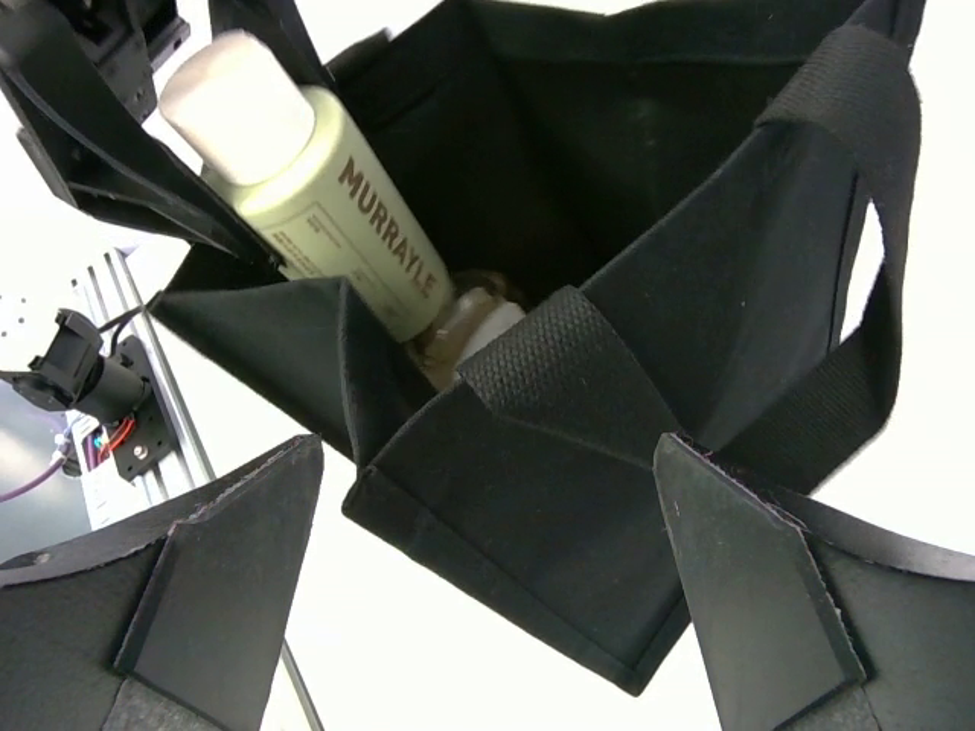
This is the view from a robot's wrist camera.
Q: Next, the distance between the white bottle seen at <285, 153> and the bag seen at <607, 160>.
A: ~18.2 centimeters
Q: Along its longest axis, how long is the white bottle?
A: Approximately 15.9 centimeters.
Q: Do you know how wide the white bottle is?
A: Around 6.0 centimeters across.
